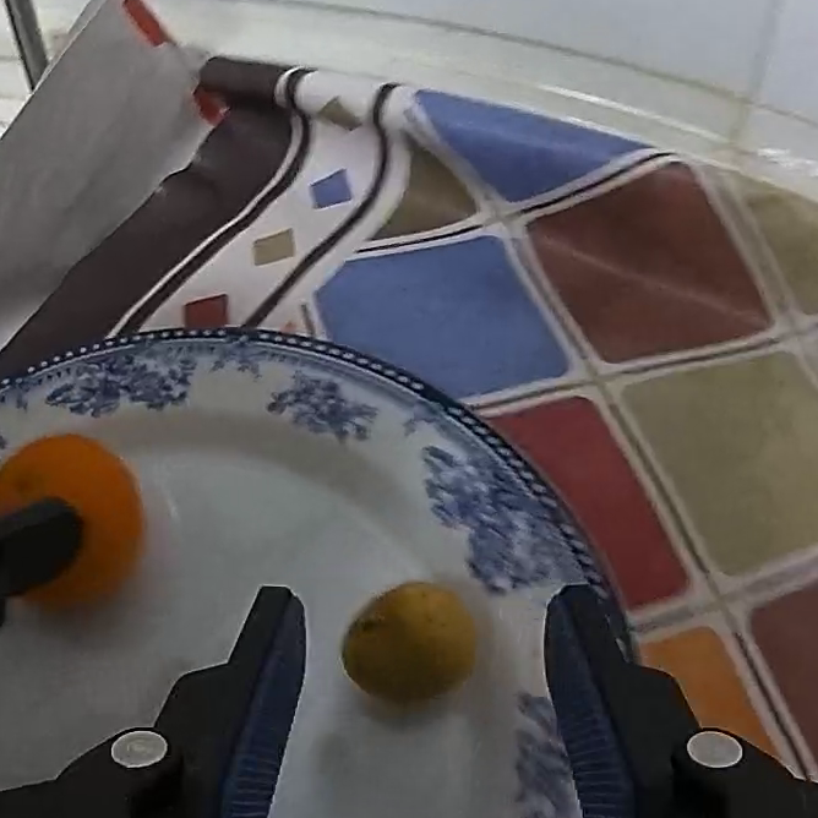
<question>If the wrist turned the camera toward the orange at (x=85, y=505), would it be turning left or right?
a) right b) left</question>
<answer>b)</answer>
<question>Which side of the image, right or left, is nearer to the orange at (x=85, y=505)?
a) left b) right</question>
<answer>a)</answer>
